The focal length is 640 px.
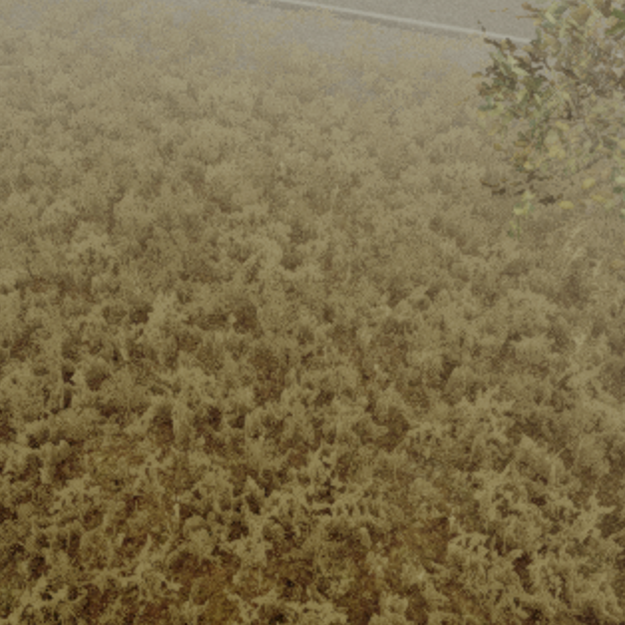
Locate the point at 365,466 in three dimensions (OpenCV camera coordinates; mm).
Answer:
(499, 1475, 6709)

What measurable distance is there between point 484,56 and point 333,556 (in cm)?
1101

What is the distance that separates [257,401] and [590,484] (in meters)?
3.66

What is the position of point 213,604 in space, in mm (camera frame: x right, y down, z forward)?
(-926, 2594, 6236)

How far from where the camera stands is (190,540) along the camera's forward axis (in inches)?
259

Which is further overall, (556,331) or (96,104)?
(96,104)

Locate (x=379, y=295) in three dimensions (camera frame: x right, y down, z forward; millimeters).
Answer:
(847, -278, 8448)

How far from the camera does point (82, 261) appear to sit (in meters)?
8.90

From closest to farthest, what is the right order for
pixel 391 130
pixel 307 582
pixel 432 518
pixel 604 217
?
pixel 307 582 → pixel 432 518 → pixel 604 217 → pixel 391 130

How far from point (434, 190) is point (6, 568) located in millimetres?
7822

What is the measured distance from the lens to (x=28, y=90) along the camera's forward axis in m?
10.9

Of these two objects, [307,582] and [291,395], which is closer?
[307,582]

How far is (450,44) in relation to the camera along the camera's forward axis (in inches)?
534

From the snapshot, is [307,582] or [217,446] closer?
[307,582]

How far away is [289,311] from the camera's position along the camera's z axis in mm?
7568

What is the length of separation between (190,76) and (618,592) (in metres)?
10.4

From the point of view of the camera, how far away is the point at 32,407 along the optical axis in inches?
275

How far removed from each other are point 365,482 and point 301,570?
1.04 metres

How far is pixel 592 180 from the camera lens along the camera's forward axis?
697 centimetres

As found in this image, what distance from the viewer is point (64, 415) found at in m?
6.86

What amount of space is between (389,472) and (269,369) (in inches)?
72.7

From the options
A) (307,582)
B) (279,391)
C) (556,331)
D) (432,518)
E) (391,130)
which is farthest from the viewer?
(391,130)

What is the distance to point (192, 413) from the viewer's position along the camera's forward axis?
280 inches
